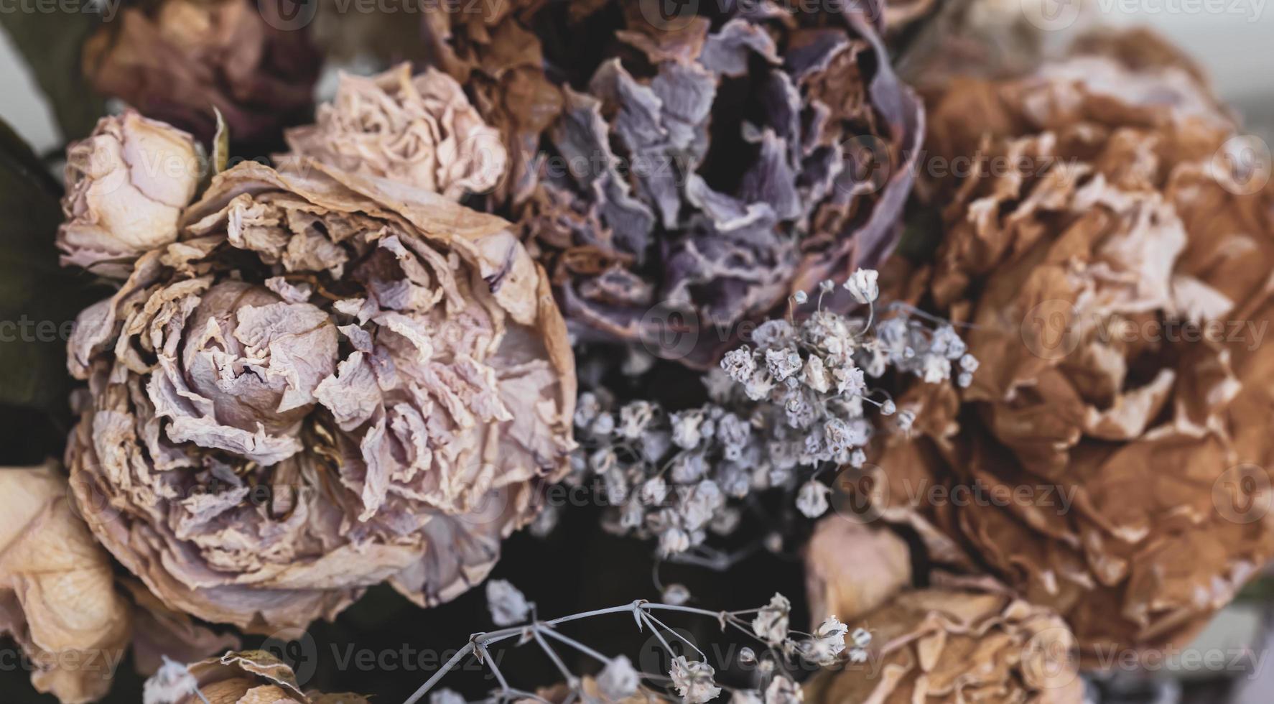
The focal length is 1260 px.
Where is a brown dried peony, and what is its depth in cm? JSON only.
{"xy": [320, 397], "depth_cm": 19.3}
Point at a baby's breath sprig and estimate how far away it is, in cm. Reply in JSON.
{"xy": [763, 419], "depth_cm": 22.3}
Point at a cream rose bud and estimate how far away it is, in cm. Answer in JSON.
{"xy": [406, 133], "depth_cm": 21.1}
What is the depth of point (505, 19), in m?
0.218
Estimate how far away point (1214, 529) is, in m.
0.245
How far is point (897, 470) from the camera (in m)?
0.239
